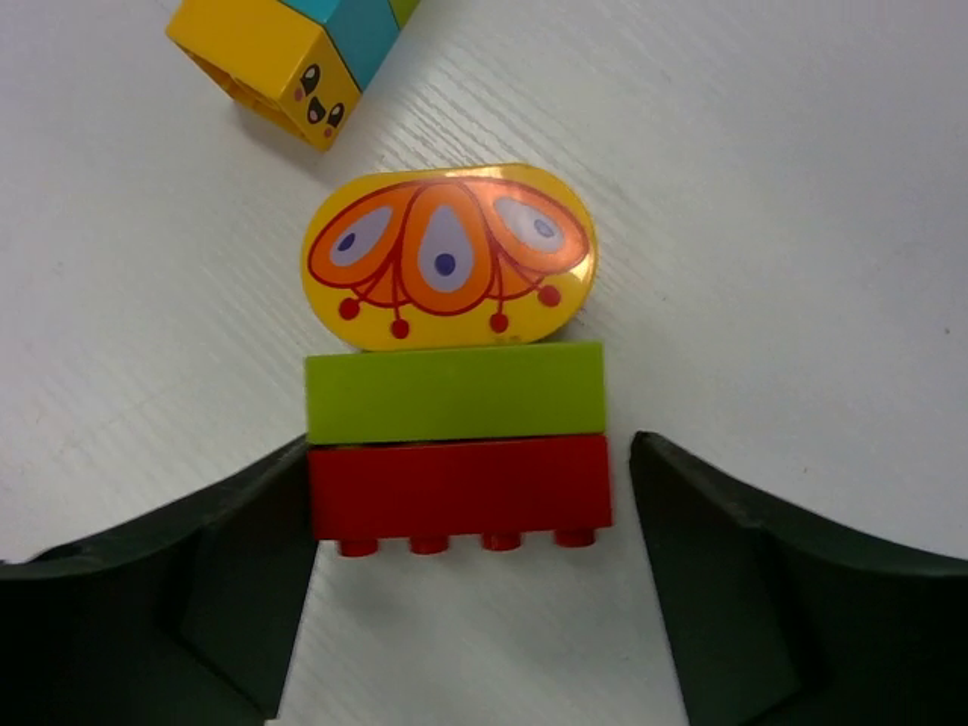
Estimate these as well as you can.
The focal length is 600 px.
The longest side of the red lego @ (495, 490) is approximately 6.1cm.
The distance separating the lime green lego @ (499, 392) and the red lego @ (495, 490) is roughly 2.0cm.
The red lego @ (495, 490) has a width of 1.9cm.
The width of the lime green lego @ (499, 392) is 1.8cm.
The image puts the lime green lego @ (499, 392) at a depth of 12.1cm.
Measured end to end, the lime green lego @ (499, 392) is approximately 6.2cm.
